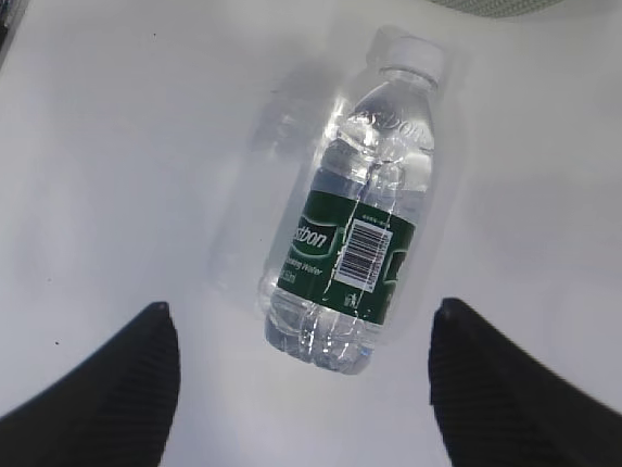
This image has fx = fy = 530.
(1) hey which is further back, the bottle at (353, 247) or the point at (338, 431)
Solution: The point at (338, 431)
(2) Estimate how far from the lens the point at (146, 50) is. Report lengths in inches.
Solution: 11.7 inches
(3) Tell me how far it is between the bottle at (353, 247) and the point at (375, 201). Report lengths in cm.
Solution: 2.5 centimeters
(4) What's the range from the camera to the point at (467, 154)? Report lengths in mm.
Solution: 327 millimeters
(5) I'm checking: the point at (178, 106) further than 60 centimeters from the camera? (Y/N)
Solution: N
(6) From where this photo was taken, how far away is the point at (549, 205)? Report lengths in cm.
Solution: 33.4 centimeters
